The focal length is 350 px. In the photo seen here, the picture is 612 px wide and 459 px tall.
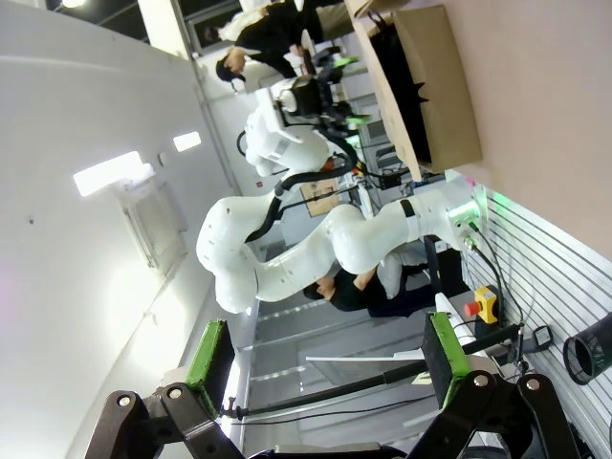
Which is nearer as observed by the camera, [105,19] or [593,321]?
[593,321]

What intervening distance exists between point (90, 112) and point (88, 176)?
24.43 inches

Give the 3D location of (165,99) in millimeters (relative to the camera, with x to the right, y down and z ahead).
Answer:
(-1761, -1731, 3891)

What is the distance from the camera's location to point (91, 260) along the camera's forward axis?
2.010m

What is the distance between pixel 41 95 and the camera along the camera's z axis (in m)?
1.742

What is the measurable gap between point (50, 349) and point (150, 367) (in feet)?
3.005

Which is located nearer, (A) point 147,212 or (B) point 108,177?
(B) point 108,177

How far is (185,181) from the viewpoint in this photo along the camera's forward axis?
3934 mm

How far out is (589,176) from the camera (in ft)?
0.817

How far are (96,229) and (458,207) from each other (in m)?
2.280

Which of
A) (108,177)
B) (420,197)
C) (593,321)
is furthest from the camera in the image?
(108,177)

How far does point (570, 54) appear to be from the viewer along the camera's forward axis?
21.2 centimetres

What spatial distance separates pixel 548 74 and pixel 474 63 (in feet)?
0.496

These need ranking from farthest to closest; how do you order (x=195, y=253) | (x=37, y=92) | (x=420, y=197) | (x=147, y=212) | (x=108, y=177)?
(x=195, y=253) > (x=147, y=212) > (x=108, y=177) > (x=37, y=92) > (x=420, y=197)

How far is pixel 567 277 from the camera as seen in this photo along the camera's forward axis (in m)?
0.502

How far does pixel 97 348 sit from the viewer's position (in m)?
1.807

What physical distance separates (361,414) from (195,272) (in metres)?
2.264

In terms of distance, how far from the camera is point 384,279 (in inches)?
119.77

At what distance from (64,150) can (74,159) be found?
113 millimetres

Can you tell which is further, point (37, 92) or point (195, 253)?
point (195, 253)

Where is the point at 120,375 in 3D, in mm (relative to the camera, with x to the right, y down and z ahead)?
(-1211, 897, 1915)

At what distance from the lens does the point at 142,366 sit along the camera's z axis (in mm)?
2174

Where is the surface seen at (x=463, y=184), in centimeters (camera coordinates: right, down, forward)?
(41.2, -14.0, 84.0)
